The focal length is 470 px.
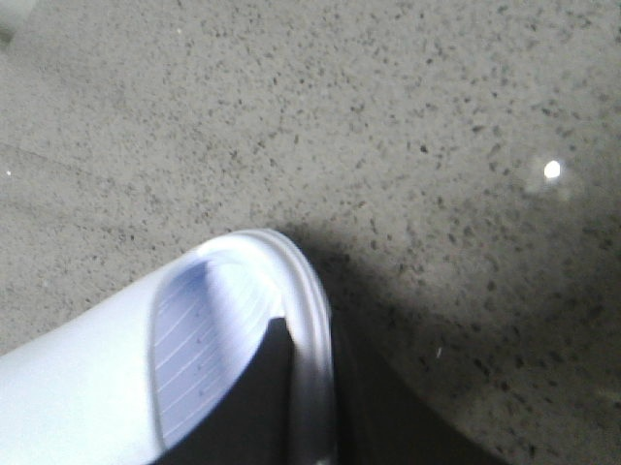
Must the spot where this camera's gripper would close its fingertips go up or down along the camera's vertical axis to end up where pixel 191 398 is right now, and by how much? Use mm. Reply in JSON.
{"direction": "down", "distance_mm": 26}

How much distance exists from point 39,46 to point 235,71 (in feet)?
0.80

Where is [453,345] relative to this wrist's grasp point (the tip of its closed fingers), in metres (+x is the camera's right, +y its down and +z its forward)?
(0.037, 0.001, 0.011)

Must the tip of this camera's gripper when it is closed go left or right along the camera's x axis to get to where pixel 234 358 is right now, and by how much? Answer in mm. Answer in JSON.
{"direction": "left", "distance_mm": 27}

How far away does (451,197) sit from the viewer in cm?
13.8

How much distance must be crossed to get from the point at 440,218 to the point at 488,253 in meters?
0.02

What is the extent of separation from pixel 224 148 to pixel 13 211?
20.2cm

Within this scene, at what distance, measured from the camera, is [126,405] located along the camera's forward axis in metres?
0.17

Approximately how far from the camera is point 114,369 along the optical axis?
0.18 meters

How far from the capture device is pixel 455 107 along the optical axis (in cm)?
14.5

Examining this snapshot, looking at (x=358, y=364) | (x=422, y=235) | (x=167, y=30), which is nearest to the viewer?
(x=358, y=364)

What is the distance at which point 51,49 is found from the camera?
0.35 metres

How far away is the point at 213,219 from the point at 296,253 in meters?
0.08

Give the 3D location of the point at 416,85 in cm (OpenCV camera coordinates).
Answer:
(3.3, -4.4, 15.4)

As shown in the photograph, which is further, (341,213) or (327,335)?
(341,213)

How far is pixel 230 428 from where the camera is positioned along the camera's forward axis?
7.0cm

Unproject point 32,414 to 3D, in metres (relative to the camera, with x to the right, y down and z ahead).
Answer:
(-0.118, 0.081, 0.201)

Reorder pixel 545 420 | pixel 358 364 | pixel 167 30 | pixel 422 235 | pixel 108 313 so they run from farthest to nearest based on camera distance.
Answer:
1. pixel 167 30
2. pixel 108 313
3. pixel 422 235
4. pixel 545 420
5. pixel 358 364

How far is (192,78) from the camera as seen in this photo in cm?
23.3

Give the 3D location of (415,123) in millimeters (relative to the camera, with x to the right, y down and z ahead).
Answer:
(32, -32, 151)

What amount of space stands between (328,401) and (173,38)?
225 mm

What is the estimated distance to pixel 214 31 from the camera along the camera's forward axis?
9.09 inches

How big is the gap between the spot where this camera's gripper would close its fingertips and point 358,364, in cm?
3.1

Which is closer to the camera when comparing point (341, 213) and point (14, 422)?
point (341, 213)

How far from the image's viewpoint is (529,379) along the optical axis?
4.54 inches

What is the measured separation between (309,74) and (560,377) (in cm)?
13.3

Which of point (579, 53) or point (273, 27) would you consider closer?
point (579, 53)
